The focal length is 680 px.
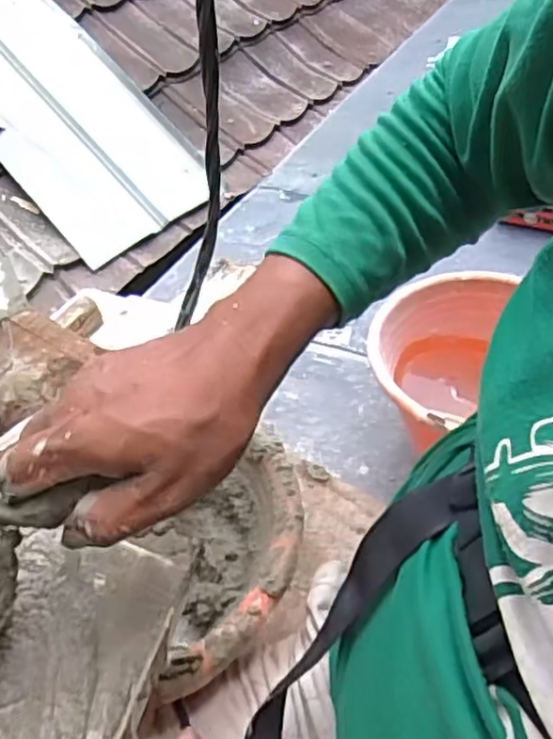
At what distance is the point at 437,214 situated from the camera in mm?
375

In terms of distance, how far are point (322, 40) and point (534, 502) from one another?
2704mm

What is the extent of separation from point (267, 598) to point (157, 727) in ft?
0.326

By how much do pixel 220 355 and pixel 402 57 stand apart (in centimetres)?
208.2

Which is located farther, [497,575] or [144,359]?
[144,359]

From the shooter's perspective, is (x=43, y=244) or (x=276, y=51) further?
(x=276, y=51)

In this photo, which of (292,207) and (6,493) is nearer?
(6,493)

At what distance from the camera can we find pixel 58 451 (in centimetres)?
32.3

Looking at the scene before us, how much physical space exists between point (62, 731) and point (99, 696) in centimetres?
2.2

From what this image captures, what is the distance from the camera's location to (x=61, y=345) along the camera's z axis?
848 mm

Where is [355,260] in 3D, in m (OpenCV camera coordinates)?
(0.041, -0.060, 0.359)

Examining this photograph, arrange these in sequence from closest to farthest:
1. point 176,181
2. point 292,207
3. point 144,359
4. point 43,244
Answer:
1. point 144,359
2. point 292,207
3. point 43,244
4. point 176,181

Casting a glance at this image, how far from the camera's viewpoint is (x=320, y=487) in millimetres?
719

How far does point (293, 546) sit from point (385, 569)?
162 millimetres

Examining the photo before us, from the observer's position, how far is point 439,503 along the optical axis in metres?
0.342

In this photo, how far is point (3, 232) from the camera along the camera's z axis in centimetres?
176.8

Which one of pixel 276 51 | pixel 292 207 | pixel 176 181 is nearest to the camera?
pixel 292 207

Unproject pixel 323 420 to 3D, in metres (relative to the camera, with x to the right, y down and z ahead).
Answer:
(0.069, 0.069, 1.071)

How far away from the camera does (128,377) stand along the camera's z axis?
333 mm

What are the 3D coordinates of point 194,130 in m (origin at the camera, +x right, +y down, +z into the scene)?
(-0.272, -0.789, 2.130)

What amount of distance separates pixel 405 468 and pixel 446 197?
64.9cm

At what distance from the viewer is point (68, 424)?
0.326 m

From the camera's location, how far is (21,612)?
0.396 metres
